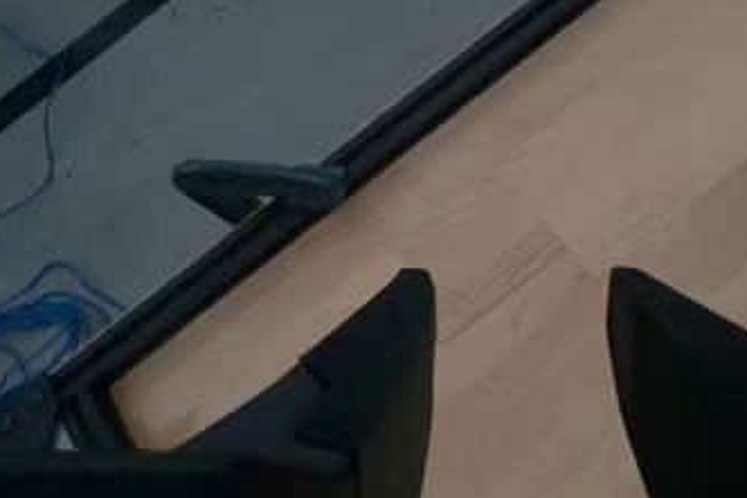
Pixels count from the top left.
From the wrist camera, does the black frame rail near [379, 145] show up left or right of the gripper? left
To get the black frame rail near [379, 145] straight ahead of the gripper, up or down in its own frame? down
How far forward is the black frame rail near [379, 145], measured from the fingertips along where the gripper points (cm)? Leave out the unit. 29.9
